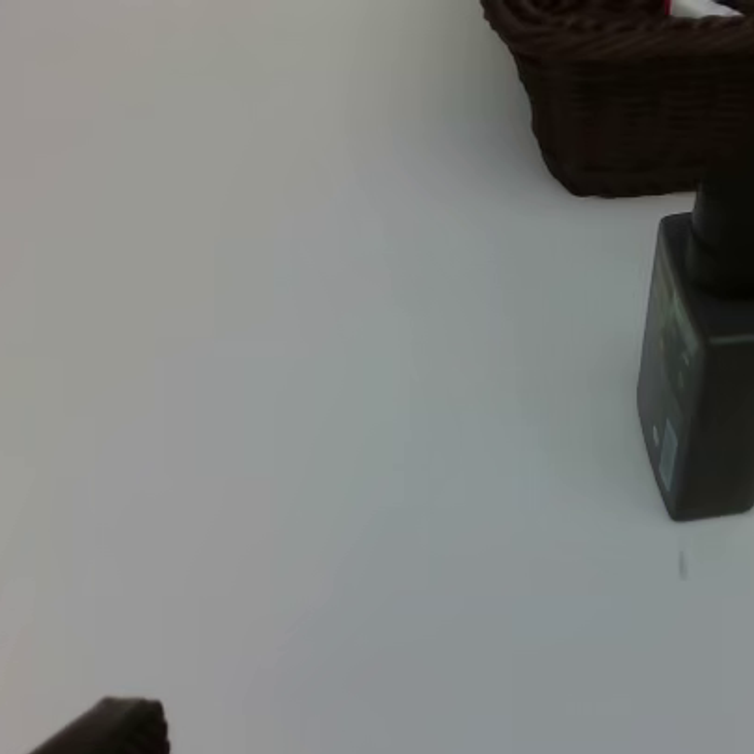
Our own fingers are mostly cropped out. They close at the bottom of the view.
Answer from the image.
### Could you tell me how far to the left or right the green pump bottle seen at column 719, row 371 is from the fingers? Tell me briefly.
Approximately 5.8 cm right.

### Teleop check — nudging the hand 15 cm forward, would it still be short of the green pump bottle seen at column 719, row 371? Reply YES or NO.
YES

